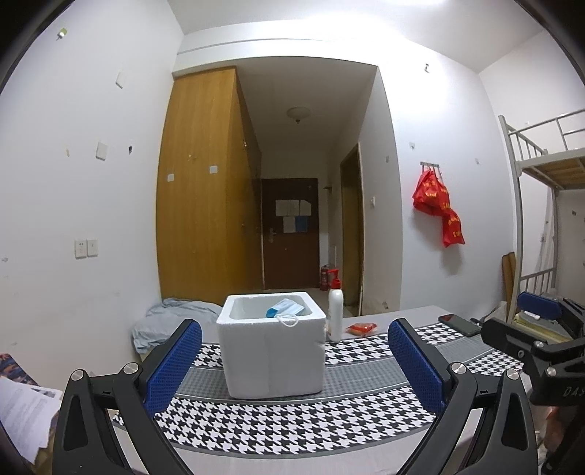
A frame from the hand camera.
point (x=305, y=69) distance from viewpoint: 1.56 m.
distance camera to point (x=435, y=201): 1.36 m.
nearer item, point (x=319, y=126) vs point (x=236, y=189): Point (x=236, y=189).
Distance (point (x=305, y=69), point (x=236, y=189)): 1.33 m.
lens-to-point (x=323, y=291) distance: 3.87 m.
